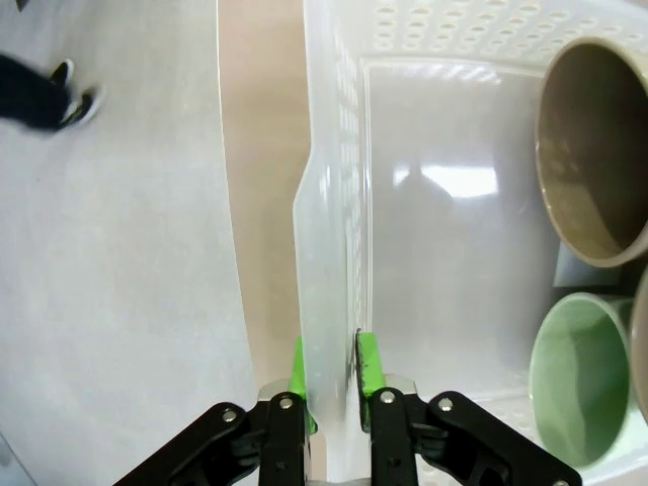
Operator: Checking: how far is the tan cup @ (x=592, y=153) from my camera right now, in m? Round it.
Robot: 0.15
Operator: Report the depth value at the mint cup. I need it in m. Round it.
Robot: 0.16
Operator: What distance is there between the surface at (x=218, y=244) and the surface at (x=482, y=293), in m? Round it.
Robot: 0.72
